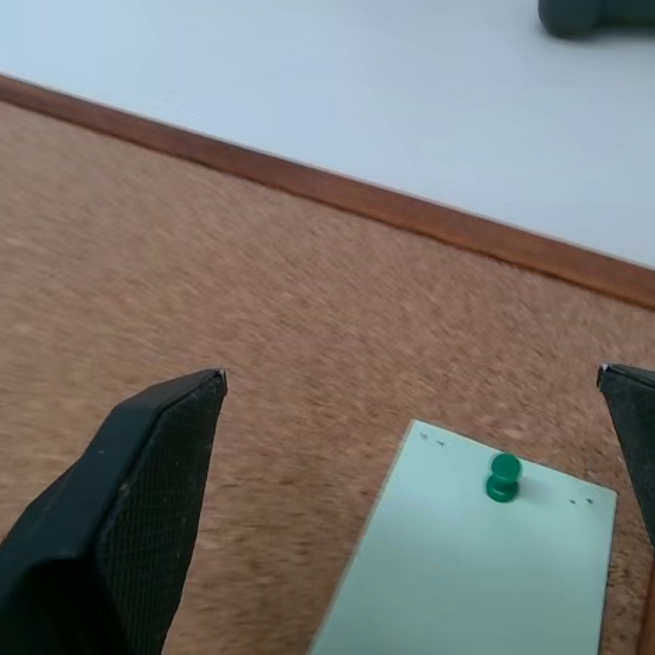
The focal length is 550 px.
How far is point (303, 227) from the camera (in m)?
0.19
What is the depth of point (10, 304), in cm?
16.7
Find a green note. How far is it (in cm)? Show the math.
Location: (477, 560)
Opposite edges: (359, 545), (600, 632)
Apparent span = √((600 − 359)² + (632 − 545)²) = 256 px
Physical span ≈ 5.0 cm
Distance from the camera = focal length × physical span / apparent span = 550 × 5.0 / 256 = 10.7 cm
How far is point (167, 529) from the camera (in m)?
0.07
